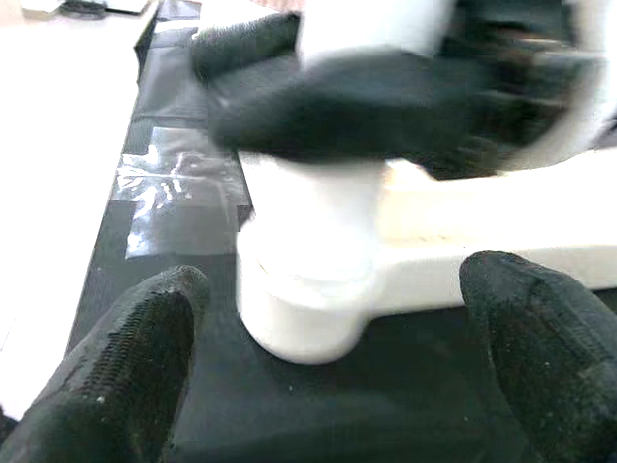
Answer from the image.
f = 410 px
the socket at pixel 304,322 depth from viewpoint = 143 mm
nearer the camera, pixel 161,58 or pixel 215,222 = pixel 215,222
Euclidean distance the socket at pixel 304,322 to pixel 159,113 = 239 mm
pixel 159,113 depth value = 313 mm
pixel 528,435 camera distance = 69 mm
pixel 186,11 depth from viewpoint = 610 mm
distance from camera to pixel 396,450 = 142 mm
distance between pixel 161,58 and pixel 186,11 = 249 mm
